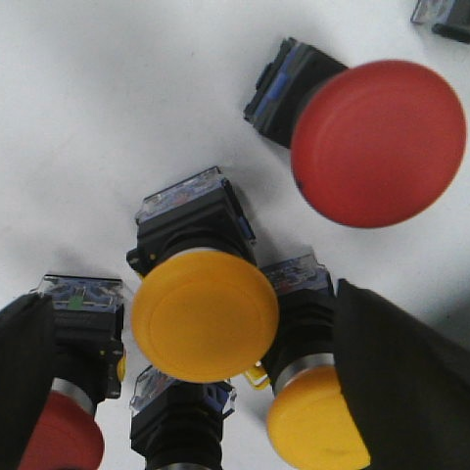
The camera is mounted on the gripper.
How far are the yellow button at (205, 307) and the red button at (381, 136) from each other?
0.058 m
Am I right that the yellow button at (205, 307) is wider than 0.066 m? Reply YES or NO.
NO
What's the camera's distance to the red button at (381, 136)?
0.105 m
